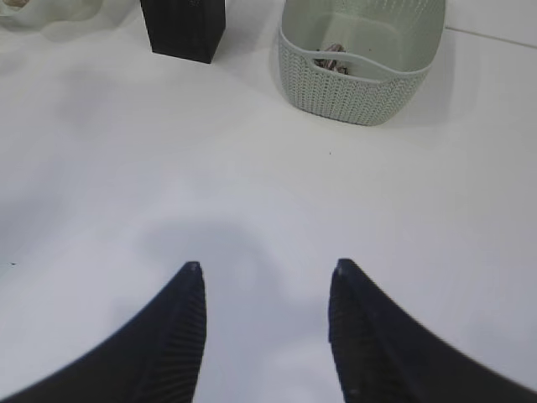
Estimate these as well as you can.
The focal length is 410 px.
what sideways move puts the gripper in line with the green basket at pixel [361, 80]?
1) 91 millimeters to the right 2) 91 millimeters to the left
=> 1
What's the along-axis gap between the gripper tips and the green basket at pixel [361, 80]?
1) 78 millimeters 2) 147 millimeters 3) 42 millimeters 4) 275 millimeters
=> 4
